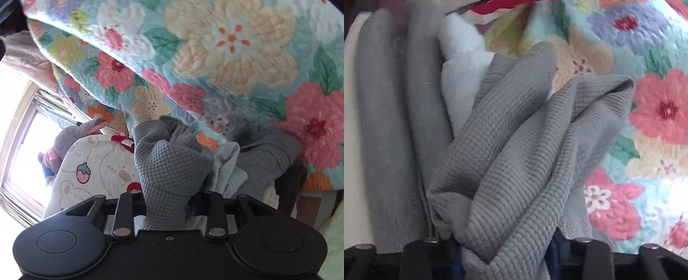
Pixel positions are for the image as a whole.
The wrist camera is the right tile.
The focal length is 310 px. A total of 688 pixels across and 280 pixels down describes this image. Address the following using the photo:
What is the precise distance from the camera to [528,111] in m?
0.15

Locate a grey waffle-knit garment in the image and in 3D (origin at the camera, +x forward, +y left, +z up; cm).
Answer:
(521, 155), at (12.7, -0.2, -0.6)

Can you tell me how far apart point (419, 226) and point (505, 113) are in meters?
0.08

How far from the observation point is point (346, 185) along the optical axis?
0.561ft

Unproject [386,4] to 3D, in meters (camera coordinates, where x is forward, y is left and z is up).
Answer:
(0.429, 0.202, 0.217)

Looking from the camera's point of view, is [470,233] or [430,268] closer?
[430,268]

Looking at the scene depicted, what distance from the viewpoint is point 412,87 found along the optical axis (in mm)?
182

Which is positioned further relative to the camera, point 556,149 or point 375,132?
point 375,132

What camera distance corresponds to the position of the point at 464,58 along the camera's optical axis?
17.6cm

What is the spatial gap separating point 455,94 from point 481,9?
1.174ft

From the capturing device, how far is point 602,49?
504 mm

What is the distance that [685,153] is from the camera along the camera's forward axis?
1.682 ft

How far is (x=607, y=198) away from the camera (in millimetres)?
400

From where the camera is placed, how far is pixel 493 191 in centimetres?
11.4

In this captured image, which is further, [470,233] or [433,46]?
[433,46]

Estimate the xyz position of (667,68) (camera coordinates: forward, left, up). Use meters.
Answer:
(0.487, -0.264, 0.127)

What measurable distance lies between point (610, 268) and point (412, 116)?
0.460 feet

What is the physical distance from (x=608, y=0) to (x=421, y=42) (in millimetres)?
477
